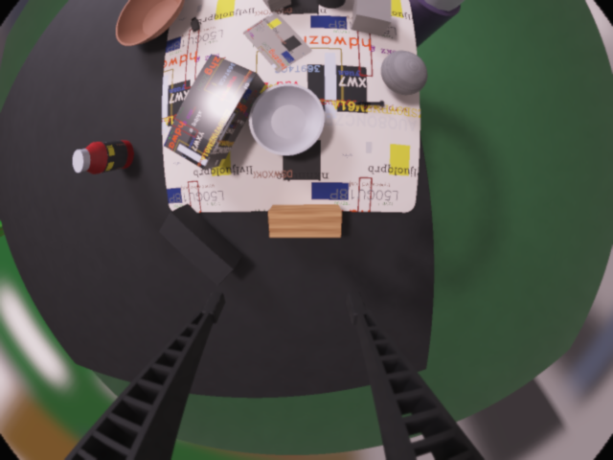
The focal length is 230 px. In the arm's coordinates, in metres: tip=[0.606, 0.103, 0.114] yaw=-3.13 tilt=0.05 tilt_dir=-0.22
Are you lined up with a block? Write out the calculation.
Block: pixel (305, 220)
Going straight down, the gripper lands at: (300, 215)
Offset right in the picture ≈ 0.006 m
Offset up in the picture ≈ -0.006 m
Picture right, in the arm's axes = (cos(yaw), sin(yaw)) = (cos(-3.13), sin(-3.13)) = (-1.000, -0.012)
Picture up, in the arm's axes = (-sin(yaw), cos(yaw)) = (0.012, -1.000)
Move = offset right × picture right + offset up × picture up = 0.006 × (-1.000, -0.012) + (-0.006) × (0.012, -1.000) = (-0.006, 0.006) m
New position = tip + move = (0.606, 0.103) + (-0.006, 0.006) = (0.600, 0.109) m
Length of the move = √((-0.006)² + 0.006²) = 0.008 m
Lined up (within 0.02 m)? 0.008 < 0.02, so yes
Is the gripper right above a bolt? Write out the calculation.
Bolt: pixel (371, 103)
Going straight down, the gripper lands at: (300, 215)
Offset right in the picture ≈ 0.088 m
Offset up in the picture ≈ 0.137 m
Picture right, in the arm's axes = (cos(yaw), sin(yaw)) = (cos(-3.13), sin(-3.13)) = (-1.000, -0.012)
Picture up, in the arm's axes = (-sin(yaw), cos(yaw)) = (0.012, -1.000)
Move = offset right × picture right + offset up × picture up = 0.088 × (-1.000, -0.012) + 0.137 × (0.012, -1.000) = (-0.086, -0.138) m
New position = tip + move = (0.606, 0.103) + (-0.086, -0.138) = (0.520, -0.035) m
Length of the move = √((-0.086)² + (-0.138)²) = 0.163 m
Lined up (within 0.02 m)? 0.163 ≥ 0.02, so no
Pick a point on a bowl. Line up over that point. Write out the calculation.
Bowl: pixel (286, 119)
Going straight down, the gripper lands at: (300, 215)
Offset right in the picture ≈ -0.016 m
Offset up in the picture ≈ 0.115 m
Picture right, in the arm's axes = (cos(yaw), sin(yaw)) = (cos(-3.13), sin(-3.13)) = (-1.000, -0.012)
Picture up, in the arm's axes = (-sin(yaw), cos(yaw)) = (0.012, -1.000)
Move = offset right × picture right + offset up × picture up = -0.016 × (-1.000, -0.012) + 0.115 × (0.012, -1.000) = (0.017, -0.115) m
New position = tip + move = (0.606, 0.103) + (0.017, -0.115) = (0.623, -0.012) m
Length of the move = √(0.017² + (-0.115)²) = 0.116 m
Lined up before the move (within 0.02 m)? 0.116 ≥ 0.02, so no
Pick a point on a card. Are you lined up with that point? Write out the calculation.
Card: pixel (277, 41)
Going straight down, the gripper lands at: (300, 215)
Offset right in the picture ≈ -0.028 m
Offset up in the picture ≈ 0.226 m
Picture right, in the arm's axes = (cos(yaw), sin(yaw)) = (cos(-3.13), sin(-3.13)) = (-1.000, -0.012)
Picture up, in the arm's axes = (-sin(yaw), cos(yaw)) = (0.012, -1.000)
Move = offset right × picture right + offset up × picture up = -0.028 × (-1.000, -0.012) + 0.226 × (0.012, -1.000) = (0.031, -0.226) m
New position = tip + move = (0.606, 0.103) + (0.031, -0.226) = (0.637, -0.123) m
Length of the move = √(0.031² + (-0.226)²) = 0.228 m
Lined up (within 0.02 m)? 0.228 ≥ 0.02, so no
